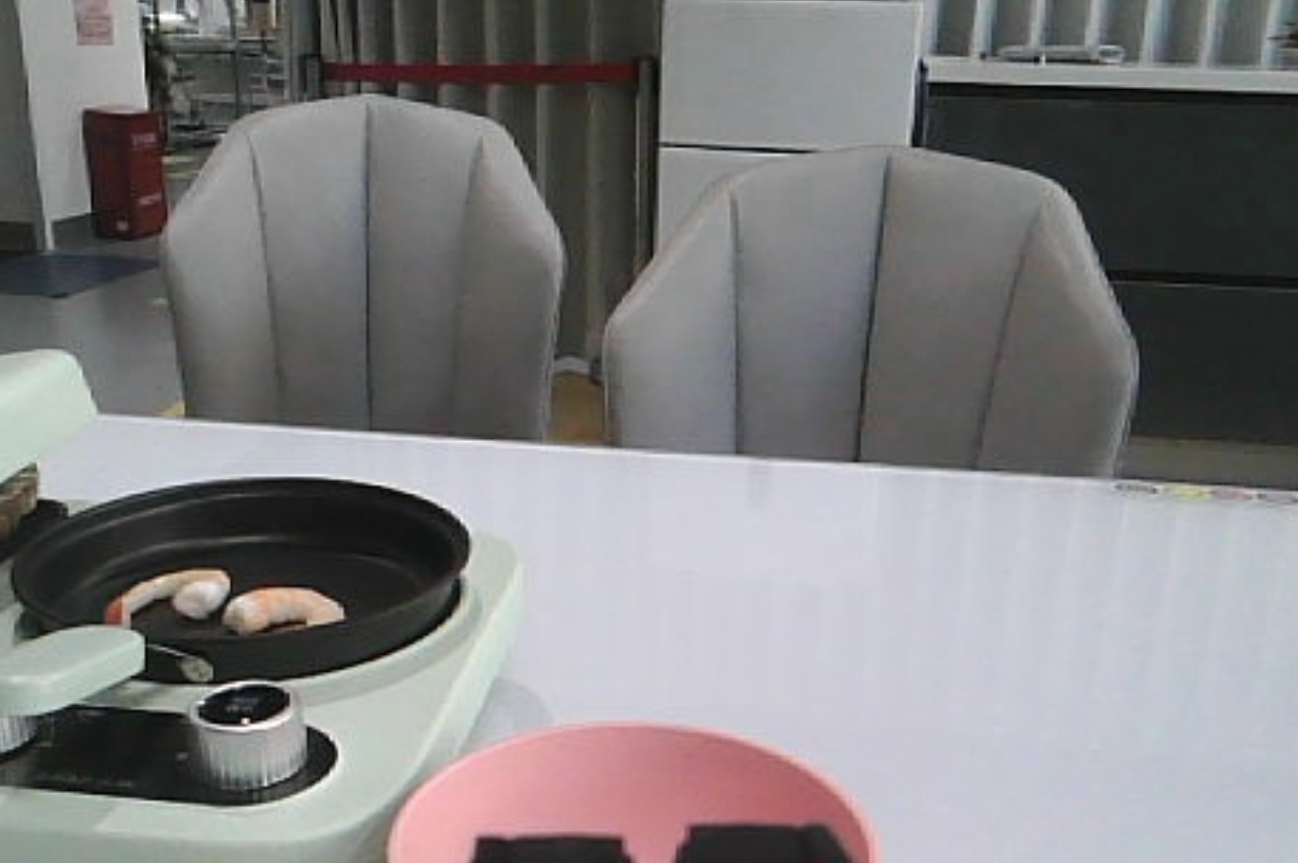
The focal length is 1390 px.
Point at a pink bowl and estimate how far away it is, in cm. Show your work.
Pixel: (640, 782)
Edge pixels: (391, 834), (863, 816)
Span in pixels = √((863 - 391)² + (834 - 816)²) = 472 px
Real span ≈ 13.4 cm
Distance = focal length × real span / span in pixels = 1390 × 13.4 / 472 = 39.5 cm
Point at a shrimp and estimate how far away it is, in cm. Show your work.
Pixel: (254, 611)
Edge pixels: (225, 615), (335, 602)
Span in pixels = √((335 - 225)² + (615 - 602)²) = 111 px
Real span ≈ 3.9 cm
Distance = focal length × real span / span in pixels = 1390 × 3.9 / 111 = 48.8 cm
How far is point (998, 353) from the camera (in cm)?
128.9
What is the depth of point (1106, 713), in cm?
59.0
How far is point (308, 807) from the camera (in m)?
0.394
